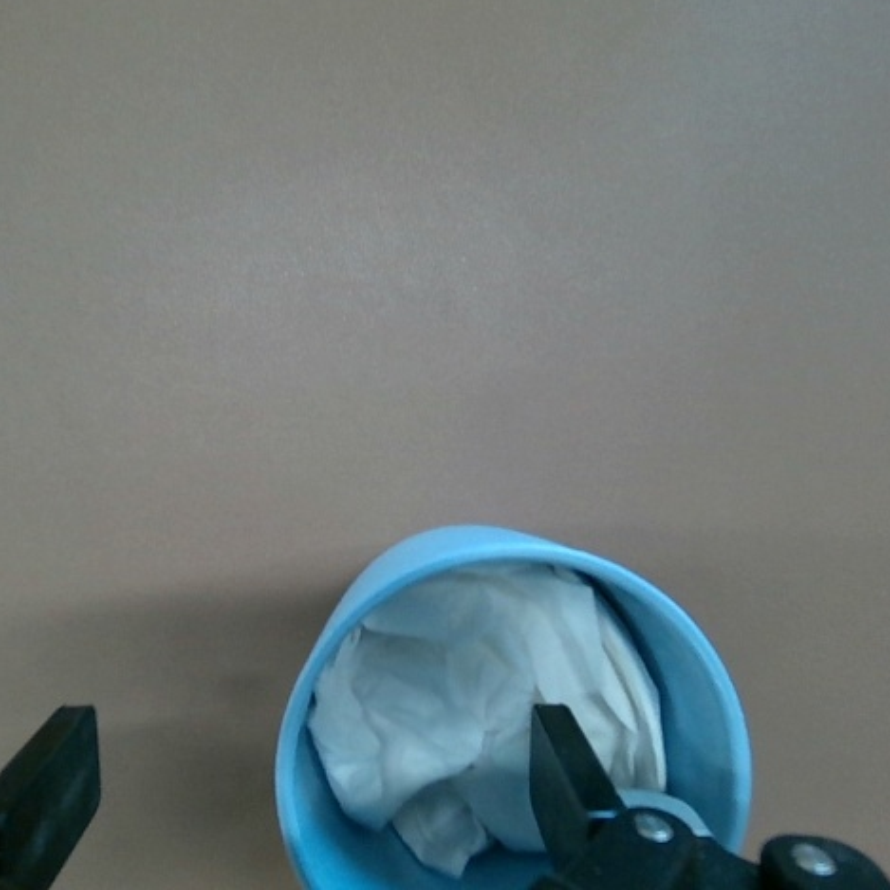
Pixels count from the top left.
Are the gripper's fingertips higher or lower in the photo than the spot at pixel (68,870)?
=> Higher.
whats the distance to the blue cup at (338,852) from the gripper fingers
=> 0.033 m.
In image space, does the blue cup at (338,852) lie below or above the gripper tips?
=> Below.
